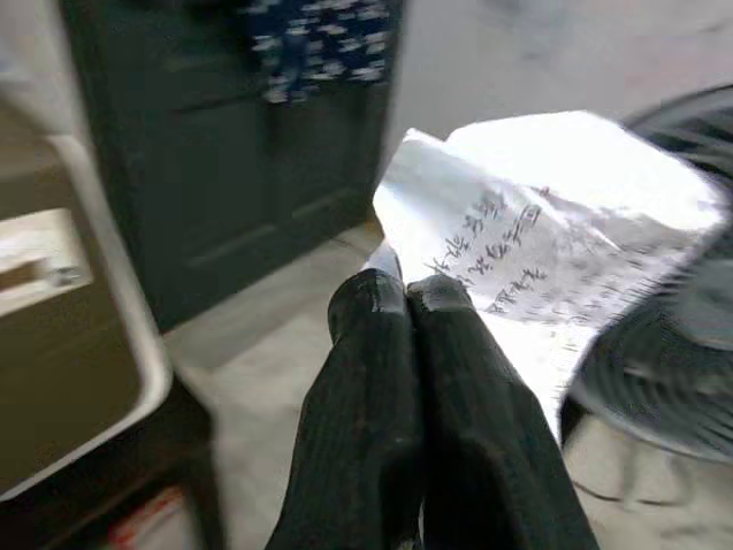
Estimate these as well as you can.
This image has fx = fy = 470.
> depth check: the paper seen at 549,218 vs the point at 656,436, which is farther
The point at 656,436, by depth.
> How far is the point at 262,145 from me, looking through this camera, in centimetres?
I'd estimate 98.1 cm.
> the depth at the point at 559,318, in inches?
Roughly 4.8 in.
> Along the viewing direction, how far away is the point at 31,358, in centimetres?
Depth: 27.3 cm.
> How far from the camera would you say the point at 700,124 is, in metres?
Roughly 0.272 m.
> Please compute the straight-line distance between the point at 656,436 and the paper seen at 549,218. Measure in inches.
It comes to 12.7 in.
